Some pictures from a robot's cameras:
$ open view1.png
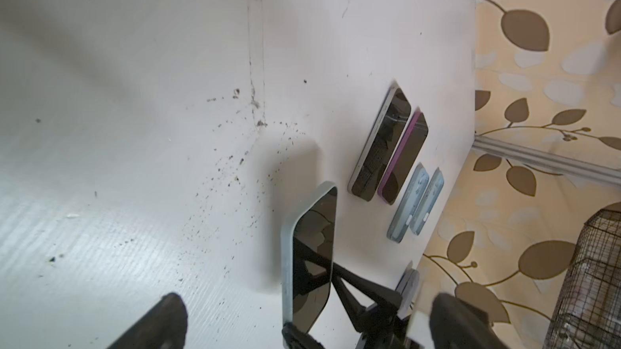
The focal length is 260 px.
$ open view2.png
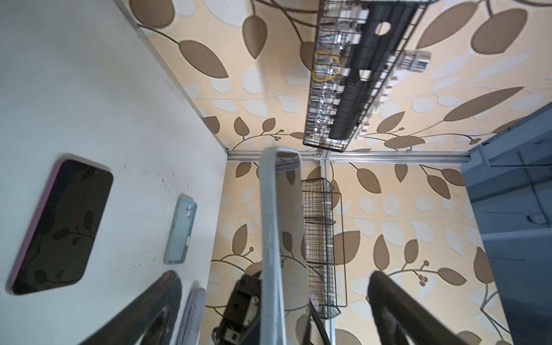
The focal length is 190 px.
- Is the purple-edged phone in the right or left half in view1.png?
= right
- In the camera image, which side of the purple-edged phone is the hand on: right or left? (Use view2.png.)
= right
